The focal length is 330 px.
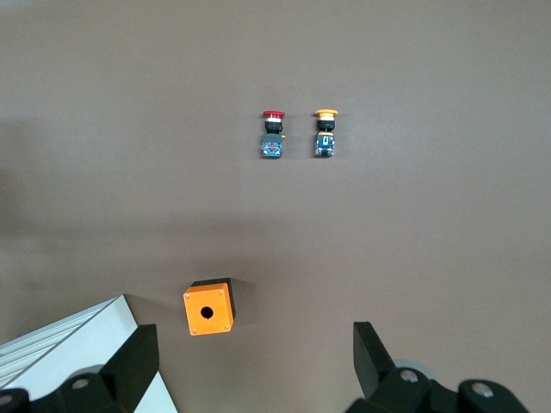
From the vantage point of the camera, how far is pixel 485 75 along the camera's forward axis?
56.9 cm

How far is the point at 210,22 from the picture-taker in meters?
0.574

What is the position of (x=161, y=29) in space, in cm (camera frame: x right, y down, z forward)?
(-20.3, -31.2, 57.8)

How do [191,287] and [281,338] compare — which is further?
[281,338]

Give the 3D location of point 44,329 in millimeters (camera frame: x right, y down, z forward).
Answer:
(-445, 232, 629)

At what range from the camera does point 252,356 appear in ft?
2.126

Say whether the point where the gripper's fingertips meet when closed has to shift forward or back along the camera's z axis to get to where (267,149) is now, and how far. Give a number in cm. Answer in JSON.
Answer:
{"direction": "forward", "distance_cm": 40.6}

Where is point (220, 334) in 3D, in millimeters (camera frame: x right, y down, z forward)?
(-110, 245, 644)

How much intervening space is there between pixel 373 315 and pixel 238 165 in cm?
37.7

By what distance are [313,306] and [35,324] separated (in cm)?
54.9

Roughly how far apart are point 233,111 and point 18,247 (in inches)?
19.27

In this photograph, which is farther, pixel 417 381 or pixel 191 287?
pixel 191 287

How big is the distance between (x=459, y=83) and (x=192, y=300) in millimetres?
596

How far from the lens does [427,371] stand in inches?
25.21

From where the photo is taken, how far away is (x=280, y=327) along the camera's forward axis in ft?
2.095

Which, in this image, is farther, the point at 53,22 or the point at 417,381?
the point at 53,22

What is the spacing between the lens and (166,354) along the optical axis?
653 millimetres

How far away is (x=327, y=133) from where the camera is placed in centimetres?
55.9

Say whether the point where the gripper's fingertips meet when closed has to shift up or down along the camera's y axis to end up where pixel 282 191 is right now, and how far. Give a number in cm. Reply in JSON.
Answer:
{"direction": "up", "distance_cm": 9.0}

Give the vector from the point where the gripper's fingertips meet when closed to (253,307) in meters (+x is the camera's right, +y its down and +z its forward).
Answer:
(-0.035, 0.131, 0.471)

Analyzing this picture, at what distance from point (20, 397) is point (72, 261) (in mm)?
628

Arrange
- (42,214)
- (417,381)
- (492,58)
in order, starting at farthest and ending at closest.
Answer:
(42,214) > (492,58) > (417,381)

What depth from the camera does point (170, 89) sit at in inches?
23.25

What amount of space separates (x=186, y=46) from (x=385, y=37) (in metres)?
0.345

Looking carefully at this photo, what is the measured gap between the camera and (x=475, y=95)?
574mm

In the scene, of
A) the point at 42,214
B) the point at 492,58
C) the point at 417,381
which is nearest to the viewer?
the point at 417,381

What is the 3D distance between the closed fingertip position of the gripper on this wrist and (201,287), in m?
0.449
